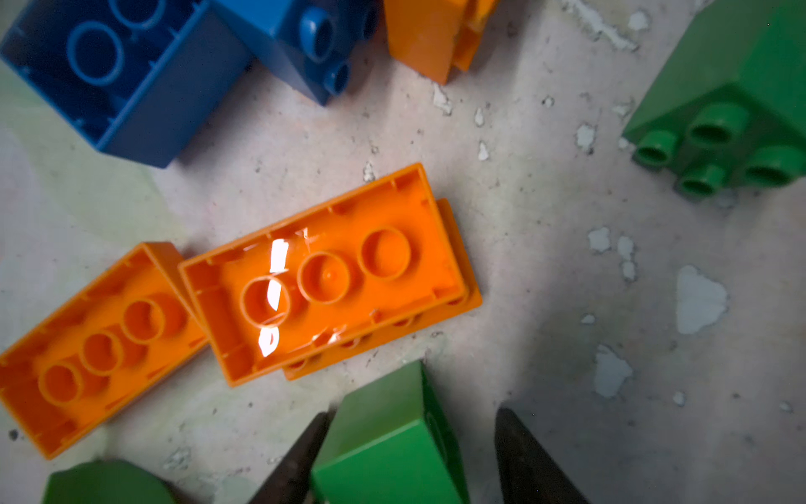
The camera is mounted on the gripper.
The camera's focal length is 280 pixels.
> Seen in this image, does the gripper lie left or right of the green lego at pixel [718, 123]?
left
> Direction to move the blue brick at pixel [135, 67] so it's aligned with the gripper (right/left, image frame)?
right
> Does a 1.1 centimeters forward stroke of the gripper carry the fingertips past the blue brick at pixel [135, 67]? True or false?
False
